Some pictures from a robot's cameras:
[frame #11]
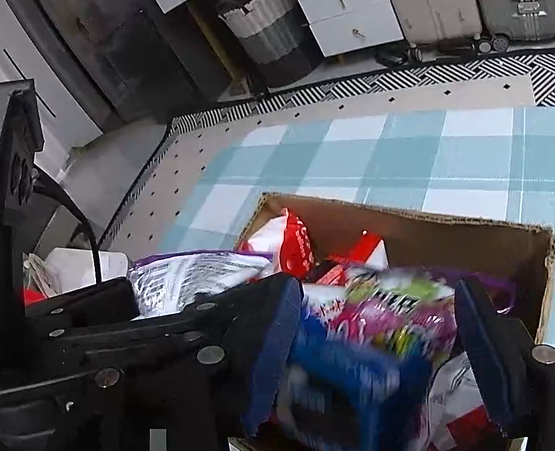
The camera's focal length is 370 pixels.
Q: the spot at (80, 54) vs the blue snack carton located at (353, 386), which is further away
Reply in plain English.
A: Probably the spot at (80, 54).
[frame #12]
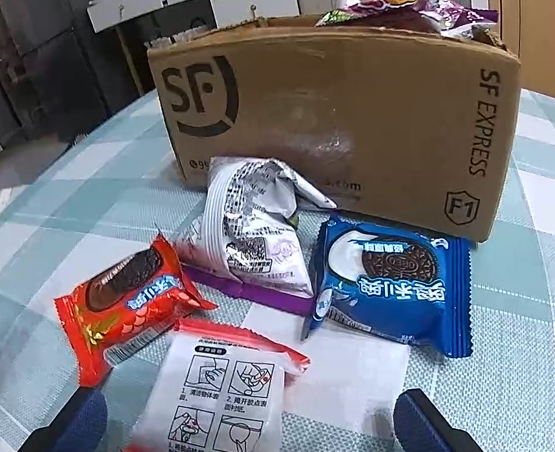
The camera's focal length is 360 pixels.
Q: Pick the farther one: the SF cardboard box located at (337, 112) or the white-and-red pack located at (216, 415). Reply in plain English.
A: It's the SF cardboard box.
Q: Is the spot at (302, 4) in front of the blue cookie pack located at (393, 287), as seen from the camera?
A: no
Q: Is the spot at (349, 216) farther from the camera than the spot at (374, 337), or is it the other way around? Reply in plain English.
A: Looks like the spot at (349, 216).
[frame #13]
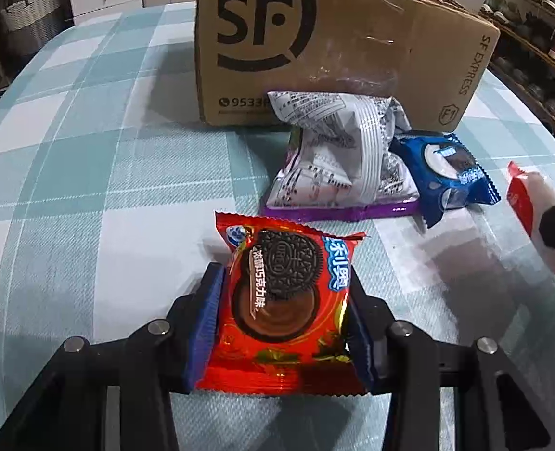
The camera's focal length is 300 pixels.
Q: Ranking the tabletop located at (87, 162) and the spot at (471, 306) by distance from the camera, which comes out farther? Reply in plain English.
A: the tabletop located at (87, 162)
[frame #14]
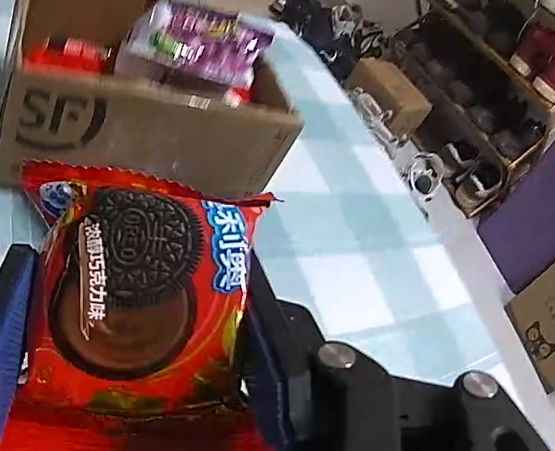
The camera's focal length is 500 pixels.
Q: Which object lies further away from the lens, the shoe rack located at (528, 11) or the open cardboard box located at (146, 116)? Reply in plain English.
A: The shoe rack, it's more distant.
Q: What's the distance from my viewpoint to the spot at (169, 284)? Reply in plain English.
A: It's roughly 0.09 metres from the lens.
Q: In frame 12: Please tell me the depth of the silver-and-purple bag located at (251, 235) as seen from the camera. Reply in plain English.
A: It's about 0.17 metres away.
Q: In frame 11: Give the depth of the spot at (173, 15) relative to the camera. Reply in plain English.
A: That's 1.82 metres.
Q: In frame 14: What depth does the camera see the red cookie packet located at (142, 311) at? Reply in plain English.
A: 0.09 metres, roughly.
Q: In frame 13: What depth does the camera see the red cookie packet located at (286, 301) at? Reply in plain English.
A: Approximately 0.09 metres.
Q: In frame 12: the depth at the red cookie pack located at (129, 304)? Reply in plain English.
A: Roughly 0.16 metres from the viewpoint.
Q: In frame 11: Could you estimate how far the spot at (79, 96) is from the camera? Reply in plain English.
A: Roughly 2.76 metres.
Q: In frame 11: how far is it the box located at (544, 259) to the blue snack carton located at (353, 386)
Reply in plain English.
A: Roughly 0.12 metres in a straight line.
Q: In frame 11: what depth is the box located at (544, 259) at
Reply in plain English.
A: 0.15 metres from the camera.
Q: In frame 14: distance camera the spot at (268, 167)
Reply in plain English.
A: 0.43 metres.
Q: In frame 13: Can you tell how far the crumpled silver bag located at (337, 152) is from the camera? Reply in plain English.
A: Its depth is about 0.16 metres.
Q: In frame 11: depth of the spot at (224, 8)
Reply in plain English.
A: 1.65 metres or so.
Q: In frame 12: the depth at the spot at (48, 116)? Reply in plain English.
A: I'd estimate 2.15 metres.
